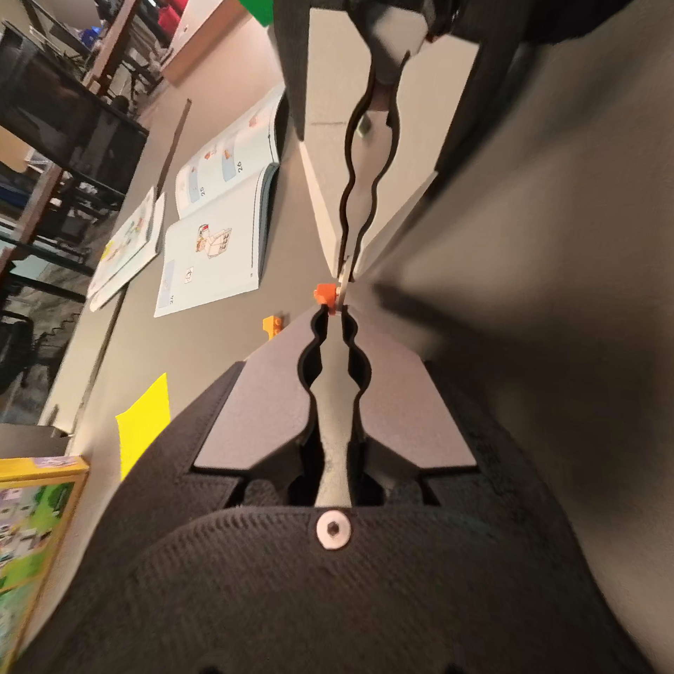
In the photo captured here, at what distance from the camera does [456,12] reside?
10.4 cm

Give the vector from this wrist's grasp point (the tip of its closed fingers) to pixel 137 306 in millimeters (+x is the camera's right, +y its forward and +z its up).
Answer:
(-252, 205, 24)

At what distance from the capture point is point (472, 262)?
13.7 centimetres

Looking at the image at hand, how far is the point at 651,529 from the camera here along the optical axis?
8.4 centimetres

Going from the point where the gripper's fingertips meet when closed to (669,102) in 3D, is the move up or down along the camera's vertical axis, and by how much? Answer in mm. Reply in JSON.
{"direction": "up", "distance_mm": 77}

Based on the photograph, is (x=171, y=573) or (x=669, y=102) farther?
(x=669, y=102)

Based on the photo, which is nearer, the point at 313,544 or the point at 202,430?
the point at 313,544

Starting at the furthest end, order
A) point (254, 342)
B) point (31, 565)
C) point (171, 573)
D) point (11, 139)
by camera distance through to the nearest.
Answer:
point (11, 139), point (31, 565), point (254, 342), point (171, 573)

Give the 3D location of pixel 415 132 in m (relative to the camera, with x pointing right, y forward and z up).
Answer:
(0.032, 0.116, 0.084)

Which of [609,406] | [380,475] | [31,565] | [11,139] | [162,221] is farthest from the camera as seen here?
[11,139]

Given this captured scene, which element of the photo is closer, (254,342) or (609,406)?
(609,406)

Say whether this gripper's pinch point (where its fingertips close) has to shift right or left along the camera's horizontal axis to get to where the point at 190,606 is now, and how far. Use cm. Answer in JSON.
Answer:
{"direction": "left", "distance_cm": 2.2}

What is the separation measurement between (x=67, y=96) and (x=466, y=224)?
2.288m

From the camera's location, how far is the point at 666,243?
0.100m

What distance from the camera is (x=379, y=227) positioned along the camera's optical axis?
0.133 m

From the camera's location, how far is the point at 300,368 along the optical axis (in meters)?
0.092

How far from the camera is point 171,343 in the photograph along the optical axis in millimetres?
281

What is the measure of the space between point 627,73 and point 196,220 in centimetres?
32.9

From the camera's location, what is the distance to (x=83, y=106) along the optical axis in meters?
1.518

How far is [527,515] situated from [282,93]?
36.2cm

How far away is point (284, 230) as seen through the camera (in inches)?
9.05

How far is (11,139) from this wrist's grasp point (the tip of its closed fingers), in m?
2.798

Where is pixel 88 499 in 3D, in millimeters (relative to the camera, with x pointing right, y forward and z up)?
(-247, 282, -162)

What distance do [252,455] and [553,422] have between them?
10.6cm

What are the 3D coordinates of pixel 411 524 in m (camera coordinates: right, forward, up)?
(0.013, 0.051, -0.034)

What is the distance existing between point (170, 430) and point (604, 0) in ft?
0.819

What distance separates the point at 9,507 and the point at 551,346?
0.429m
